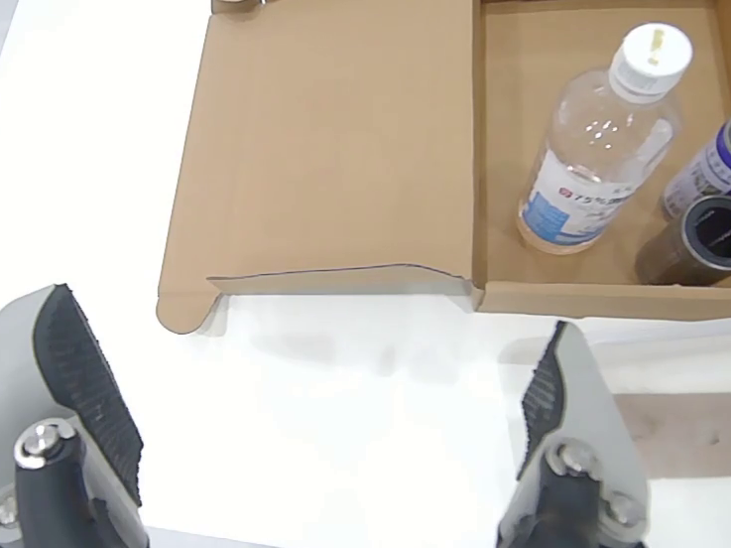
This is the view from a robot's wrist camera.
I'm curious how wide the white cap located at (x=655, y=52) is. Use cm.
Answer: around 2.9 cm
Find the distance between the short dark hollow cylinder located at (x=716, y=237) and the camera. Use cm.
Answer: around 29.7 cm
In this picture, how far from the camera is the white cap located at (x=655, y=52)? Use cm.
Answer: around 20.2 cm
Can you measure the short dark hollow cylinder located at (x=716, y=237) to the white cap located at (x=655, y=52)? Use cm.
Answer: around 15.7 cm
